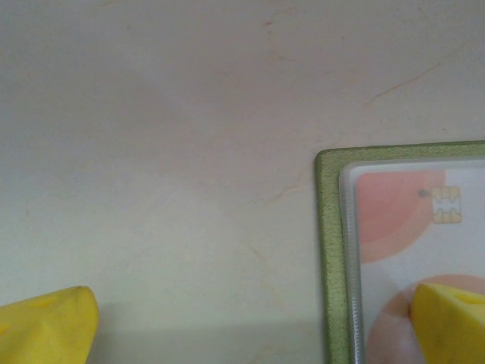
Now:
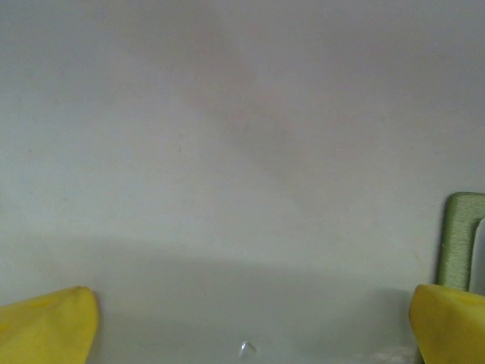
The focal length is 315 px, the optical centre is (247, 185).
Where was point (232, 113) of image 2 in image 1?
[63, 172]
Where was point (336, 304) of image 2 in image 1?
[195, 315]
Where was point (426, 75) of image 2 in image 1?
[215, 93]
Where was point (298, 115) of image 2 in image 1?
[116, 158]
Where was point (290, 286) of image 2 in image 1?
[148, 309]
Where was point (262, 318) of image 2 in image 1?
[132, 344]
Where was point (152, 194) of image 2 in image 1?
[14, 257]
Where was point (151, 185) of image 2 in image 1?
[11, 250]
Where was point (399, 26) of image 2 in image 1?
[180, 62]
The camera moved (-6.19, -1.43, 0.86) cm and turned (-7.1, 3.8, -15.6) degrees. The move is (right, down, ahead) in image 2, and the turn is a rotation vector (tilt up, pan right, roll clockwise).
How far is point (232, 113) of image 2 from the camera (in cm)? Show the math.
Match in image 1: (63, 172)
Lens distortion: small
With the camera's turn undone = (63, 172) rotated by (7.1, -3.8, 15.6) degrees = (46, 76)
Parallax in x = 46 - 232 = -186 px
Pixels from centre = 46 - 247 = -201 px
Depth = (focal length * move right - pixels from centre * move ahead) / parallax = (315 * (-6.19) - (-201) * 0.86) / (-186) = (-1949.85 - (-172.86)) / (-186) = -1776.99 / (-186) = 9.6 cm
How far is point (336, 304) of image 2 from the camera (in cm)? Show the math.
Match in image 1: (195, 315)
Lens distortion: small
With the camera's turn undone = (195, 315) rotated by (7.1, -3.8, 15.6) degrees = (149, 253)
Parallax in x = 149 - 336 = -187 px
Pixels from centre = 149 - 247 = -98 px
Depth = (focal length * move right - pixels from centre * move ahead) / parallax = (315 * (-6.19) - (-98) * 0.86) / (-187) = (-1949.85 - (-84.28)) / (-187) = -1865.57 / (-187) = 10.0 cm
